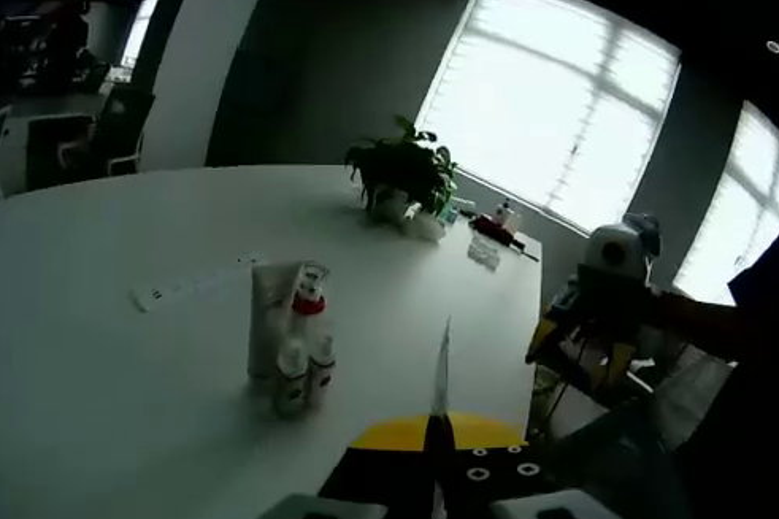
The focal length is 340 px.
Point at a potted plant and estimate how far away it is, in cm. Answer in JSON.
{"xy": [403, 172], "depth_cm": 107.2}
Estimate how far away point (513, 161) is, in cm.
240.7
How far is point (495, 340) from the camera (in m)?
0.720
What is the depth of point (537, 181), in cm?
238.4
